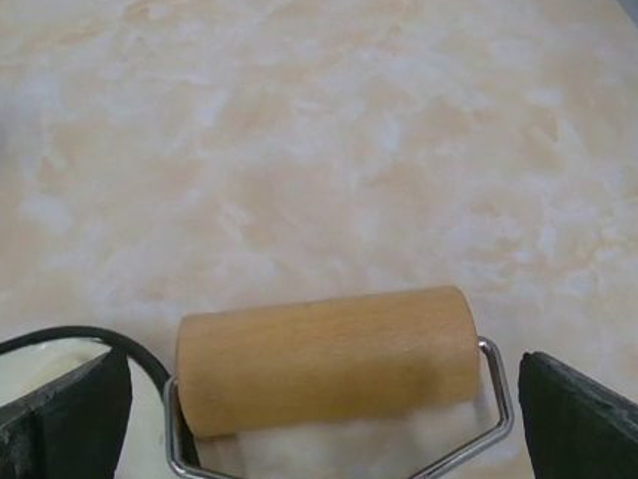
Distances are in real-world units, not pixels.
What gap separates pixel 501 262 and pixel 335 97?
0.112 metres

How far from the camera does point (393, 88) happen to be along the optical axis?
0.309 metres

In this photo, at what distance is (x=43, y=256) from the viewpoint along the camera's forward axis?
26.6 centimetres

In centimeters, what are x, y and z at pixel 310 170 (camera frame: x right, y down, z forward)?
(-0.3, -3.0, 28.5)

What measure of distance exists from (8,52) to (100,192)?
0.344ft

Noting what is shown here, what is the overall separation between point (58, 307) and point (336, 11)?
0.659ft

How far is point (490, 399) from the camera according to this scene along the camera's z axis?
0.747 ft

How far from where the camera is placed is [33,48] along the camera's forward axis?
330 mm

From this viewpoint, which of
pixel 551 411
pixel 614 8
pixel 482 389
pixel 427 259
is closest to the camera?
pixel 551 411

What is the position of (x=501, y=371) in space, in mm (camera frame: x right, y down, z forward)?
(64, 46, 219)

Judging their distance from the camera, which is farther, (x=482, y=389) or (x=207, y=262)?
(x=207, y=262)

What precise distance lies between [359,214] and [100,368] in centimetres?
15.8

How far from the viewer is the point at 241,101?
12.11 inches

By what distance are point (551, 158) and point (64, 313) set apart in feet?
0.707

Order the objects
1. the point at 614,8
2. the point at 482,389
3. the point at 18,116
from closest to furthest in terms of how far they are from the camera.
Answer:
the point at 482,389
the point at 18,116
the point at 614,8

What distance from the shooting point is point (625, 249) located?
26.0 centimetres

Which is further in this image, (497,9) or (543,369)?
(497,9)

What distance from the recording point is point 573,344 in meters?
0.239

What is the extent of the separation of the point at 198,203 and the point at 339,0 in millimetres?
141

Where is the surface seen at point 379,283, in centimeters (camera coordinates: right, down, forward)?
(2.5, 1.8, 25.5)

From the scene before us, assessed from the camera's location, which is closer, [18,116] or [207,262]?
[207,262]

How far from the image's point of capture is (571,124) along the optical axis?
29.6 cm

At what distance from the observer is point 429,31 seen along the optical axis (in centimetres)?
32.9
